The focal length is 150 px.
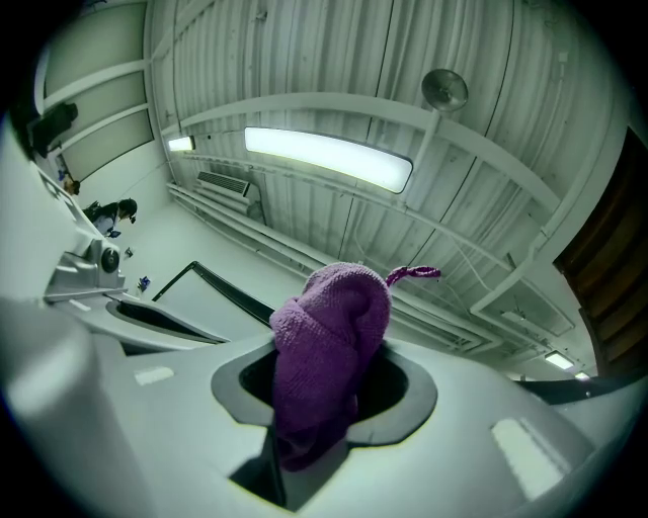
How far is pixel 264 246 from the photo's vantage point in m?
1.968

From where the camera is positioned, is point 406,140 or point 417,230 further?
point 417,230

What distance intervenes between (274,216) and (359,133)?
139.7 cm

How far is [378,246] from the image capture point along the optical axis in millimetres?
1443

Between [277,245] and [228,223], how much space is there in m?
0.890

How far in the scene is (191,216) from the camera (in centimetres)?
238.2

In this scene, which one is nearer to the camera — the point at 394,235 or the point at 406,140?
the point at 406,140

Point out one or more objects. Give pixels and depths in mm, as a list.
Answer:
- cloth [330,345]: 57 mm

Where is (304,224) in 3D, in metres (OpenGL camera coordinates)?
(-0.250, 0.376, -1.738)

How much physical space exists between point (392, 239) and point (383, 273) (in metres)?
0.471

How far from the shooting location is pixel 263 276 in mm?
1750

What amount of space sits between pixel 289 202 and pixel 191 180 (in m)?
2.796

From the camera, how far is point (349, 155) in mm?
710

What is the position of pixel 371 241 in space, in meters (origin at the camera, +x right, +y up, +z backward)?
(0.441, 0.147, -1.445)

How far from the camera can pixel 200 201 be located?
81.91 inches

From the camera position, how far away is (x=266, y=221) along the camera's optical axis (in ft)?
6.701

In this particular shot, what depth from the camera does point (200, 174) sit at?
180.1cm

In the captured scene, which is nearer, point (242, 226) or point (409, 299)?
point (409, 299)
